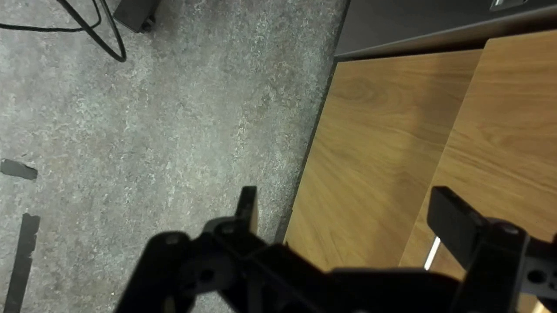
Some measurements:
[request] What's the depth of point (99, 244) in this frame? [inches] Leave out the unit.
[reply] 40.4
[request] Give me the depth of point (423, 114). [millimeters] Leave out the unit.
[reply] 438
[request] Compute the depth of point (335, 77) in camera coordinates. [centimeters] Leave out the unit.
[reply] 86.0
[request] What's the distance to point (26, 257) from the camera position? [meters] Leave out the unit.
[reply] 1.006
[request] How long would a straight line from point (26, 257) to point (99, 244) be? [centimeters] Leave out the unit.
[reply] 22.4
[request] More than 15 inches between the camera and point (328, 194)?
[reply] yes
